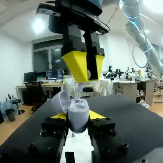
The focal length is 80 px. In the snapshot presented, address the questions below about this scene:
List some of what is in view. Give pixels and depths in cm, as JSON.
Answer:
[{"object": "earbud case", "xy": [78, 115], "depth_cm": 8.3}]

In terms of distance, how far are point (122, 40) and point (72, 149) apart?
3462mm

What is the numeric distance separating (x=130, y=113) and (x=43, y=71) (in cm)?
325.4

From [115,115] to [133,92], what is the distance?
1362 mm

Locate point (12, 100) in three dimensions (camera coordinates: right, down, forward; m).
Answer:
(-1.931, 0.543, 1.633)

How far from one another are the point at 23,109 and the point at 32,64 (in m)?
1.933

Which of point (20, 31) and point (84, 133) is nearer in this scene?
point (84, 133)

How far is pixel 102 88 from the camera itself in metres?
1.269

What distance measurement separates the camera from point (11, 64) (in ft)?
6.055

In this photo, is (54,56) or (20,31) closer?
(20,31)

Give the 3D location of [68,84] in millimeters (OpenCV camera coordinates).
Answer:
(-426, 86, 2742)

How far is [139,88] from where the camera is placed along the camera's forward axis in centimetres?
154.7

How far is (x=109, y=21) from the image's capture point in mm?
1878

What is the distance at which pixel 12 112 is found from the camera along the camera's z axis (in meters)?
1.258

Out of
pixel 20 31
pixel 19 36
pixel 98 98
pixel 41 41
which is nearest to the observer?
pixel 98 98

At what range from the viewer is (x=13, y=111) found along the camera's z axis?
1.310 metres

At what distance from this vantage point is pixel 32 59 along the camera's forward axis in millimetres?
2914

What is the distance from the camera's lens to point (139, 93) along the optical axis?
143.7cm
